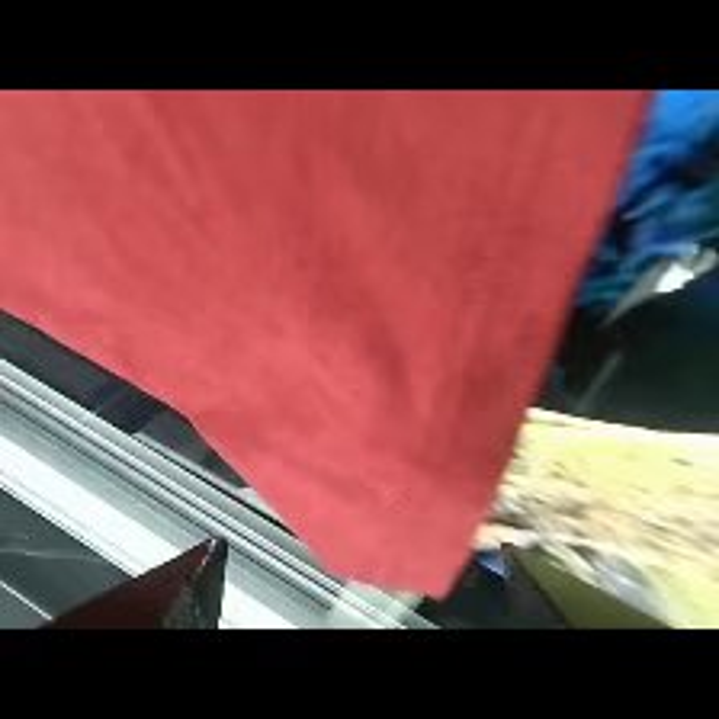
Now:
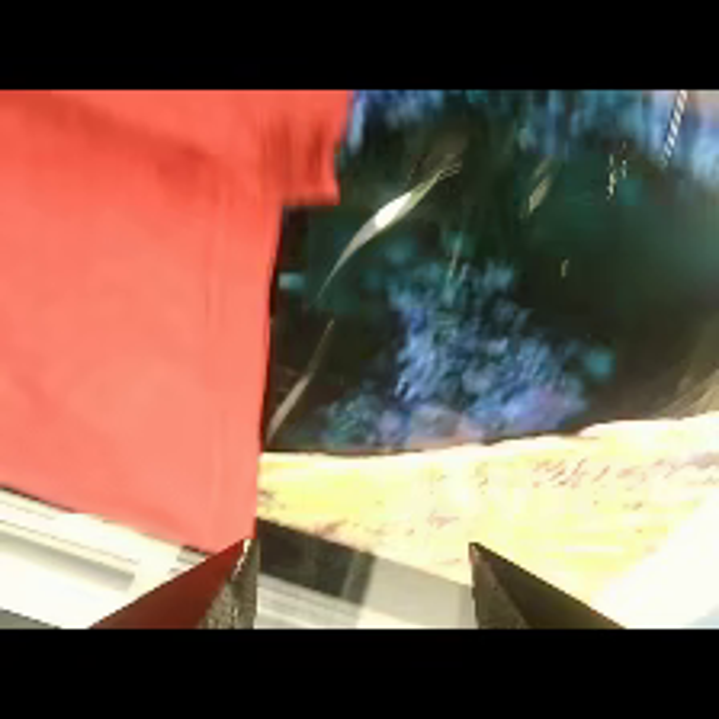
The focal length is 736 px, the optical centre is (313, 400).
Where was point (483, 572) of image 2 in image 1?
on the gripper
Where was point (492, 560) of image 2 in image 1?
on the gripper
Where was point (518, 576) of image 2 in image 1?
on the gripper
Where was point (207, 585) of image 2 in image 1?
on the gripper
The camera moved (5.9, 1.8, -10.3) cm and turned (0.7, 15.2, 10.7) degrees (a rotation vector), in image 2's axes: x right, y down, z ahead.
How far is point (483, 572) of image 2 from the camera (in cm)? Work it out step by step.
In image 1: it moves with the camera, so can't triangulate
Depth by eye ≈ 17.6 cm
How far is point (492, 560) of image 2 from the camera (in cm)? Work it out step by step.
In image 1: it moves with the camera, so can't triangulate
Depth by eye ≈ 17.6 cm
